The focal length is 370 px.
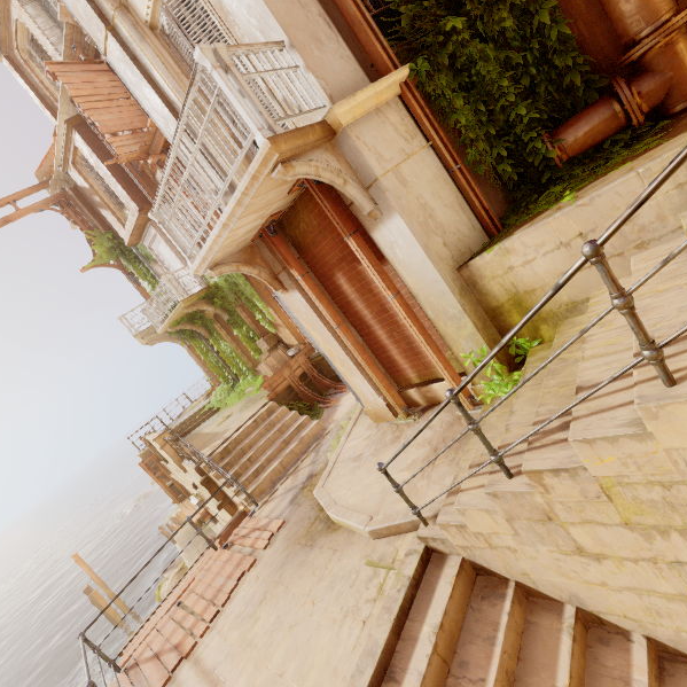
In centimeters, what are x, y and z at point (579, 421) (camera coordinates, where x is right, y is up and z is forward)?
(170, -56, 261)

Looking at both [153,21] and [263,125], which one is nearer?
[263,125]

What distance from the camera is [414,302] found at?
584 cm

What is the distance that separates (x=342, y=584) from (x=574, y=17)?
780cm

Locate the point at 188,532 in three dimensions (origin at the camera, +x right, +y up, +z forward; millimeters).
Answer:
(-8486, -10371, 20497)

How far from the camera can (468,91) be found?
495 centimetres

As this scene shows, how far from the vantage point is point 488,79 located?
15.7 feet

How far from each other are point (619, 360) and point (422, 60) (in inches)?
173

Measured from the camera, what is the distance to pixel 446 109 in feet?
16.0

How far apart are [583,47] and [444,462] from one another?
579cm

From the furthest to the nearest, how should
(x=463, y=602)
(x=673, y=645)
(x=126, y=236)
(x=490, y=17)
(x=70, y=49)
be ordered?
(x=126, y=236) → (x=70, y=49) → (x=490, y=17) → (x=463, y=602) → (x=673, y=645)

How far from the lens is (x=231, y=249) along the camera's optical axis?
6.17m

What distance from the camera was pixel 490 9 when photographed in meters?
4.72

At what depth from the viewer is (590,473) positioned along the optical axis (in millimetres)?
2595

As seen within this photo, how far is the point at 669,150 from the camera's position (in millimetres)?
3247

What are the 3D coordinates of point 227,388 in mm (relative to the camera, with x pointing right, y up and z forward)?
(-5662, -2173, 18142)

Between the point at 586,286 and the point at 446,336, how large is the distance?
1.85m

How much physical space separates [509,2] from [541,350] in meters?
4.42

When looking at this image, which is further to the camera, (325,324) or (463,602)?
(325,324)

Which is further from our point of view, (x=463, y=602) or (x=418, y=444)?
(x=418, y=444)

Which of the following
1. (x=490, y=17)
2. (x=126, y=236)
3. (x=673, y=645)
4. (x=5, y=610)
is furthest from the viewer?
(x=5, y=610)

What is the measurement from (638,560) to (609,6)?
5.65 meters

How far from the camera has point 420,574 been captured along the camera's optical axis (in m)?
4.22
